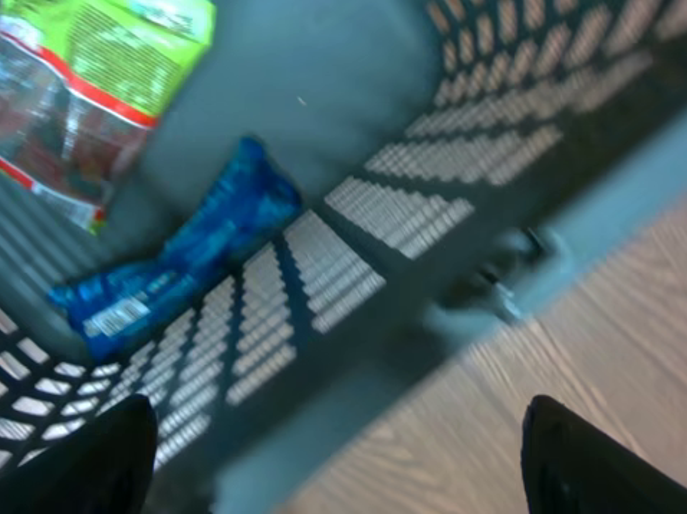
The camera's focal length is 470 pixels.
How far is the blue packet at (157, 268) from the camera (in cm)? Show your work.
Real span: about 17.6 cm
Edge pixels: (77, 332), (278, 174)
Apparent span = sqrt((278 - 77)^2 + (332 - 174)^2) = 256 px
Depth = focal length * real span / apparent span = 470 * 17.6 / 256 = 32.3 cm
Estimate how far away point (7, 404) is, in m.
0.27
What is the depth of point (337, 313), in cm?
14.5
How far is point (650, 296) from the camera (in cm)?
41.6
